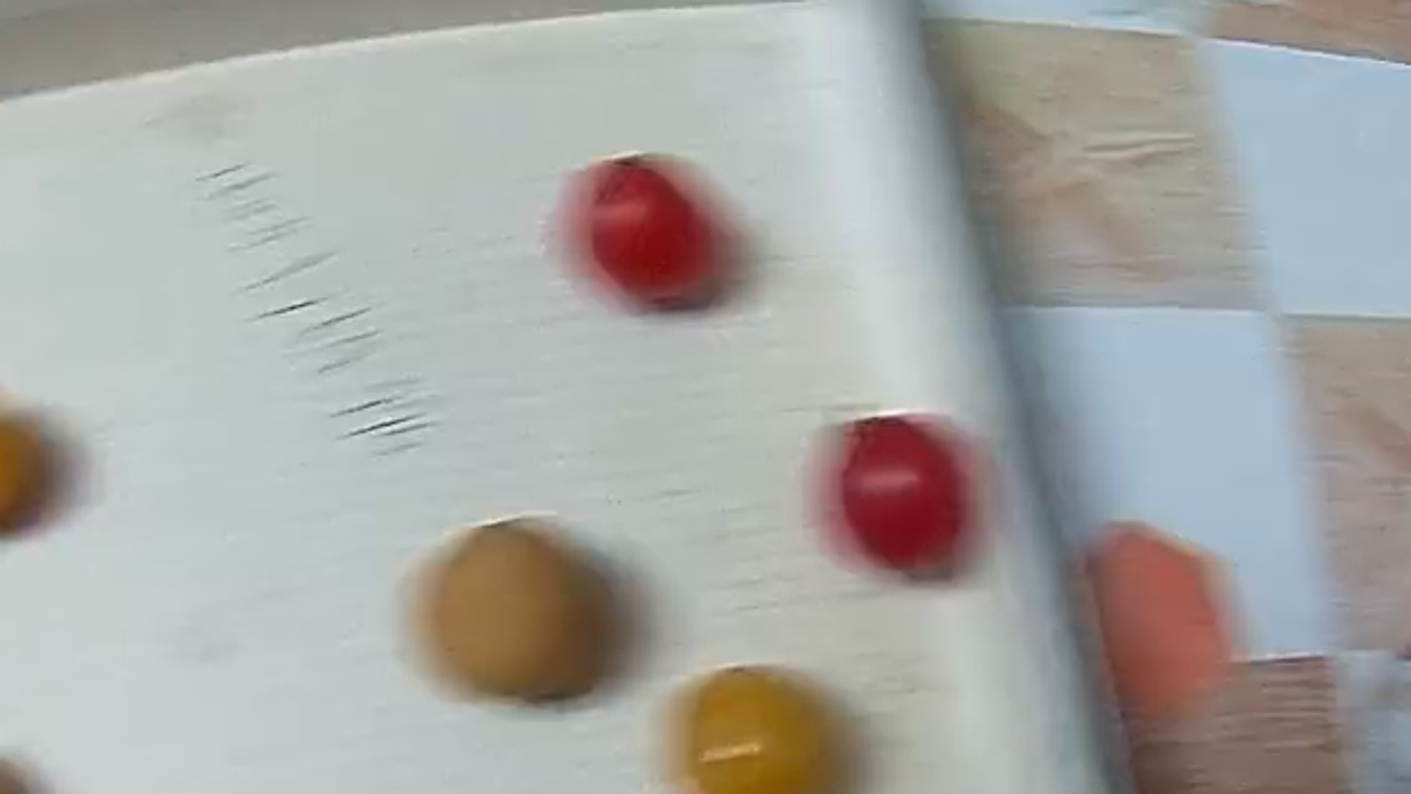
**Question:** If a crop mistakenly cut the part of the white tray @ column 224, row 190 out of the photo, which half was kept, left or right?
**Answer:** right

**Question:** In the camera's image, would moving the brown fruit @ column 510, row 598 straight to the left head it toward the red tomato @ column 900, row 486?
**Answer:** no

